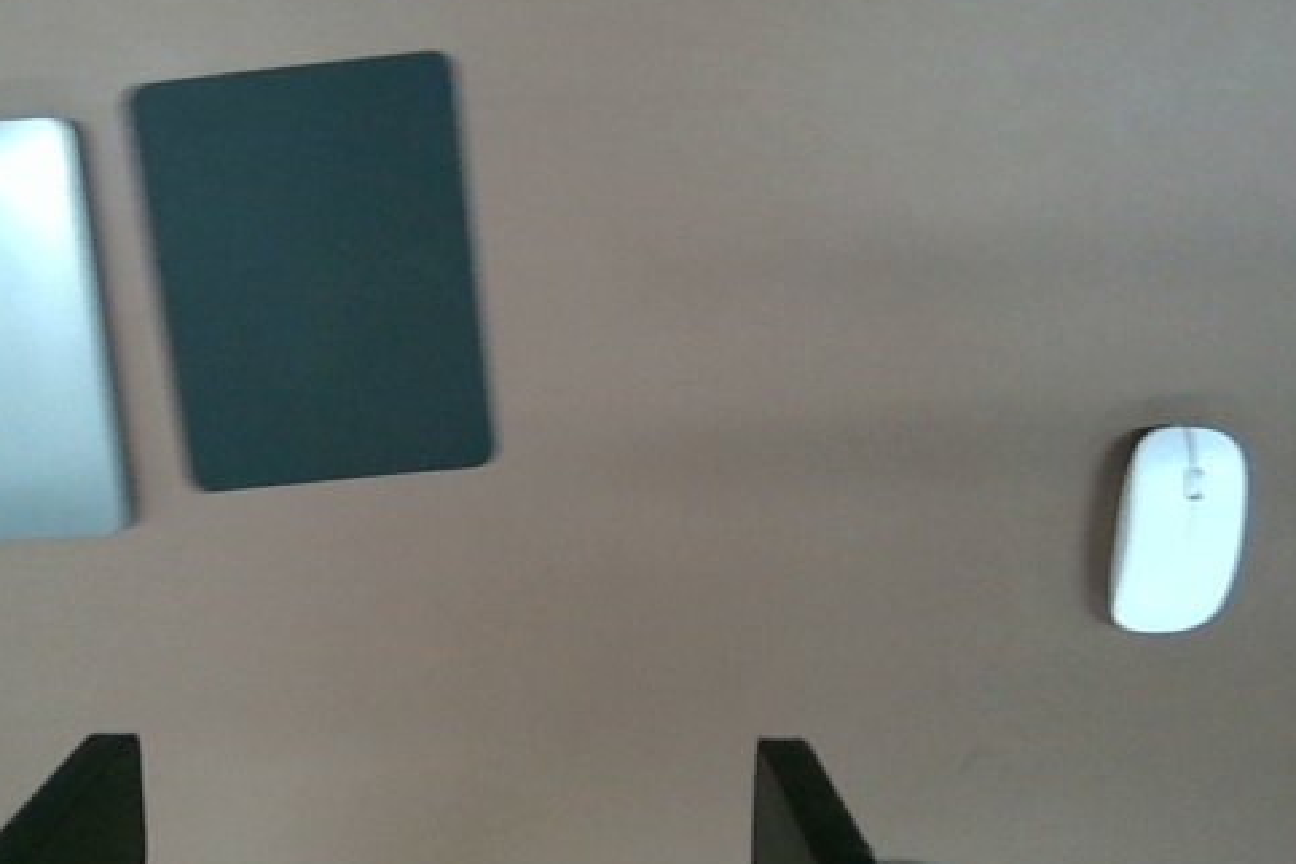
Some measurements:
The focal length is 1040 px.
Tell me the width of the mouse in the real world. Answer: Around 67 millimetres
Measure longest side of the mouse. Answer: Around 111 millimetres
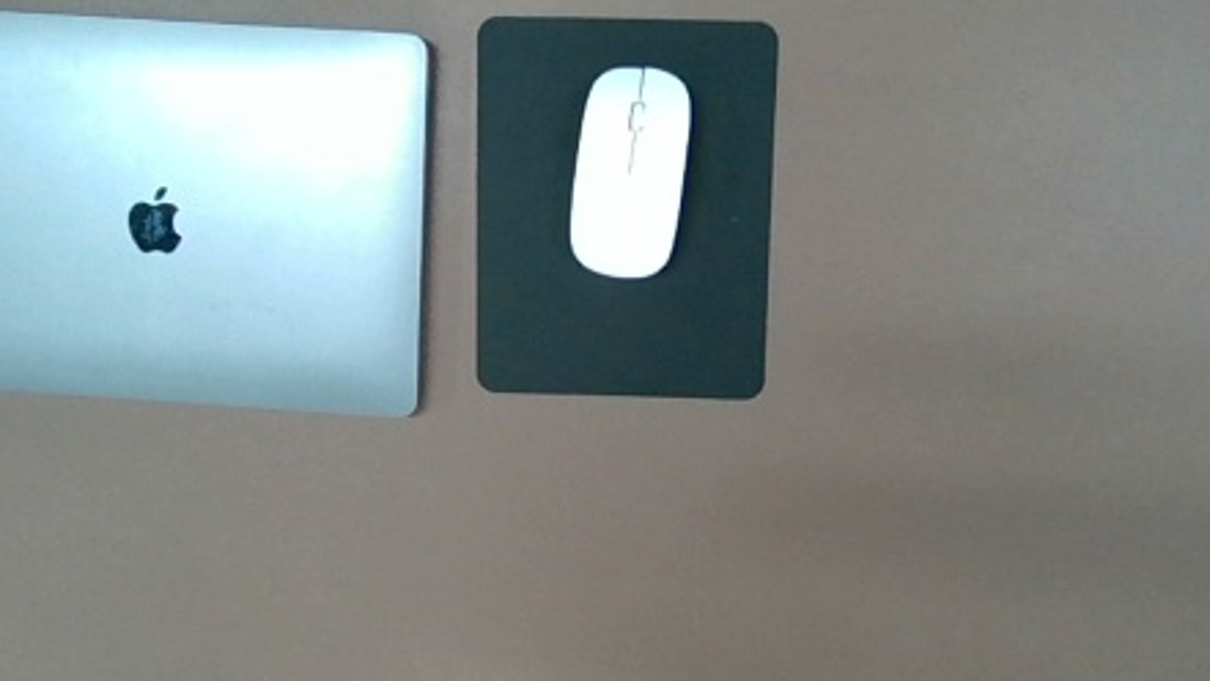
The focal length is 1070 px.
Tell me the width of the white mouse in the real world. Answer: Around 57 millimetres
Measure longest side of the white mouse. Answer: Around 111 millimetres
